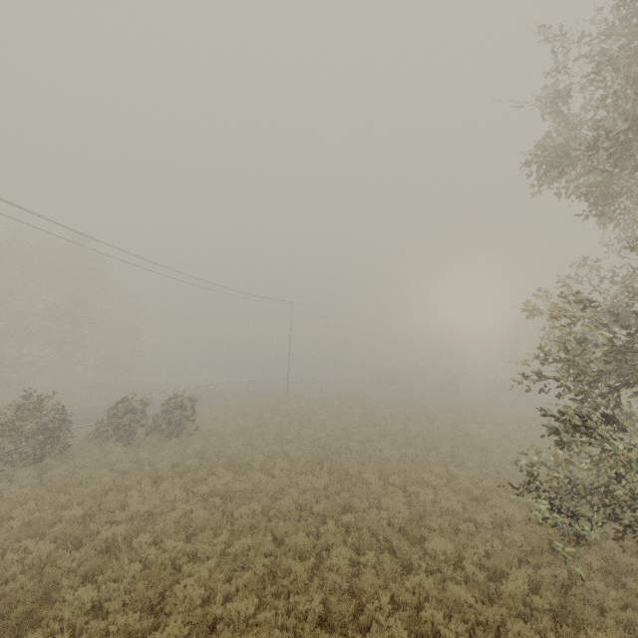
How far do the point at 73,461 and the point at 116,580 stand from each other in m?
9.23

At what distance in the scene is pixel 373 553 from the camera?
823cm

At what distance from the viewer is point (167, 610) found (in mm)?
6672

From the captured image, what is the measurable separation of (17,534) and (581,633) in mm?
13653

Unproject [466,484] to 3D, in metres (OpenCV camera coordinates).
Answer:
(5.96, 6.73, 12.93)

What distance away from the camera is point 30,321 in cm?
2994

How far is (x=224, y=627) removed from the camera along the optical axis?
6.35 metres

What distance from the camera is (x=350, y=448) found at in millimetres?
18422

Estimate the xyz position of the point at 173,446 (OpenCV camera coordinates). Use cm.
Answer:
(-804, 704, 1767)

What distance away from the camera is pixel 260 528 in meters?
9.71

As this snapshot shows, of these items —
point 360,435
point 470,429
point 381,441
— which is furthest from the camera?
point 470,429

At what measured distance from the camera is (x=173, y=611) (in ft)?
21.8

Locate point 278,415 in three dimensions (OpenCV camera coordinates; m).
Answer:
(-3.36, 8.01, 26.56)

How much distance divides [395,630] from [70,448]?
57.1ft

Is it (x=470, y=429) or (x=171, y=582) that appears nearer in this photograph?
(x=171, y=582)

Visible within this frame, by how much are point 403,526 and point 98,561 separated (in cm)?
843

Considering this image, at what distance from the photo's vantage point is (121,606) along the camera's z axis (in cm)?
680

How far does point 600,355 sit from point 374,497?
9.14 m

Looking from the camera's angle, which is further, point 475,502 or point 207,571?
point 475,502

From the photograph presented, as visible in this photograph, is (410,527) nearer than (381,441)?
Yes

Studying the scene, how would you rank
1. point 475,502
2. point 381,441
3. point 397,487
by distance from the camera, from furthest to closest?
point 381,441
point 397,487
point 475,502
